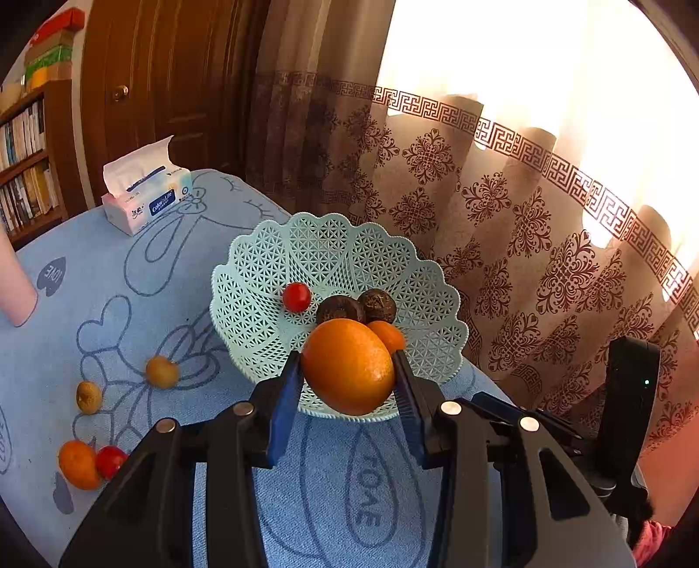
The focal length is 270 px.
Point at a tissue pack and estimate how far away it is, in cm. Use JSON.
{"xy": [144, 184], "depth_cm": 27.3}
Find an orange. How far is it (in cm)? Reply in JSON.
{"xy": [345, 361], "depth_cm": 9.9}
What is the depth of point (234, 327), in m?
0.19
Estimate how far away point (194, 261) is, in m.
0.27
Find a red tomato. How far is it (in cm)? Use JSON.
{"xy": [297, 294], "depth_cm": 23.7}
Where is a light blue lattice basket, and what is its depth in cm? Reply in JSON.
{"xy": [326, 253], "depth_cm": 29.0}
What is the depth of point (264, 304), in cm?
23.8
